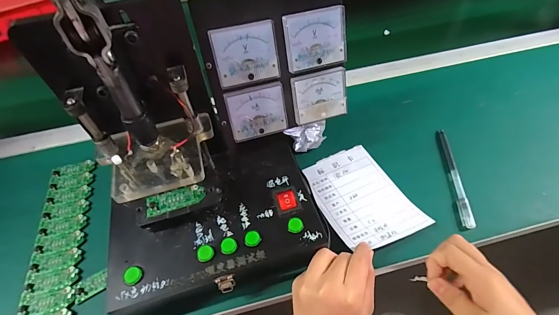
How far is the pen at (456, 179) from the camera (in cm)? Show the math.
Edges: (439, 129), (470, 229)
Actual size across the view ≈ 14.0 cm
Size in the image = √((470 - 439)² + (229 - 129)²) = 105 px
Focal length ≈ 300 px
Depth = focal length · actual size / size in the image = 300 · 14.0 / 105 = 40.0 cm
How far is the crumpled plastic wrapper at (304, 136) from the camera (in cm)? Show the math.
Edges: (283, 132), (325, 122)
Actual size across the view ≈ 6.5 cm
Size in the image = √((325 - 283)² + (132 - 122)²) = 43 px
Depth = focal length · actual size / size in the image = 300 · 6.5 / 43 = 45.3 cm
